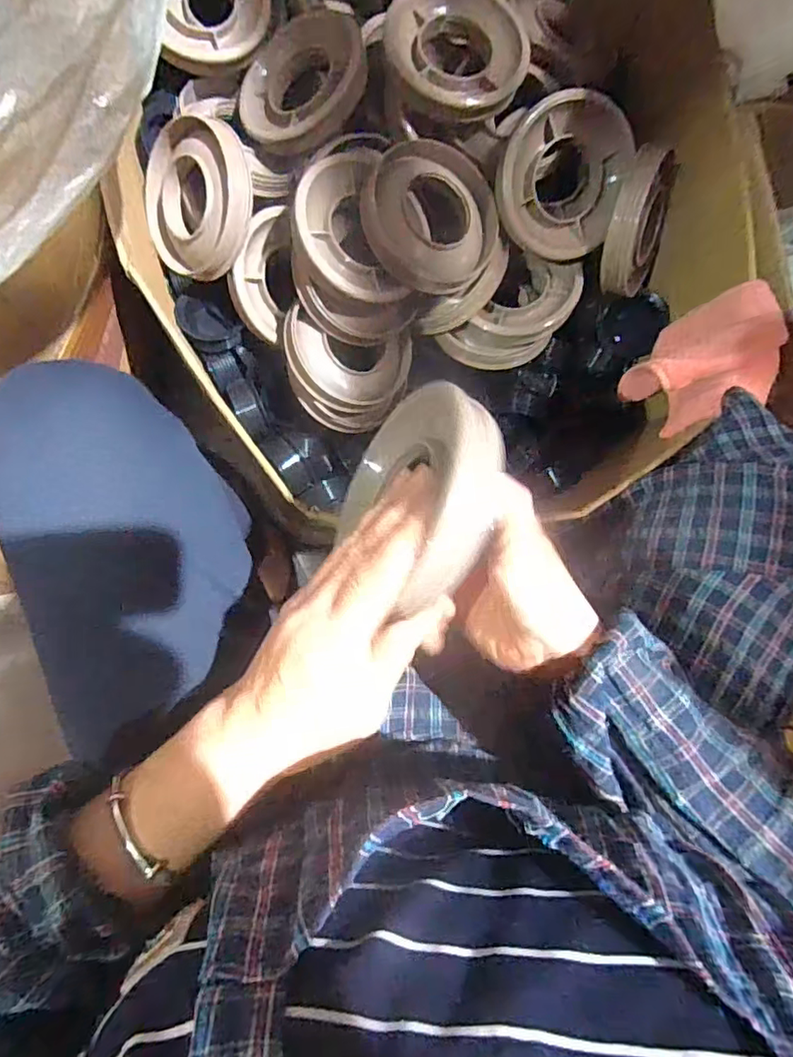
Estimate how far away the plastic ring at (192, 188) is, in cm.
49.8
